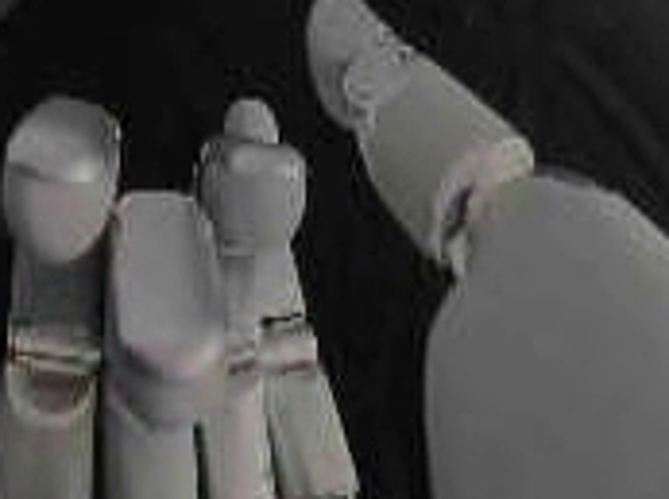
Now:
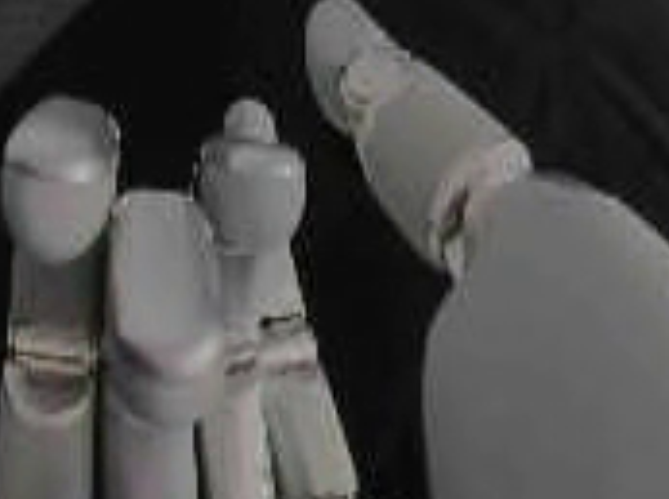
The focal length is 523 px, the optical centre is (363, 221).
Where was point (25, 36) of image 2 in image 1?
out of view
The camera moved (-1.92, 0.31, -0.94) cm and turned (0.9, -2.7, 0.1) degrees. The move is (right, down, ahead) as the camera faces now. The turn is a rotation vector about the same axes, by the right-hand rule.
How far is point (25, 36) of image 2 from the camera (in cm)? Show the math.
Same point in image 1: out of view, so can't triangulate
Depth: about 25.0 cm
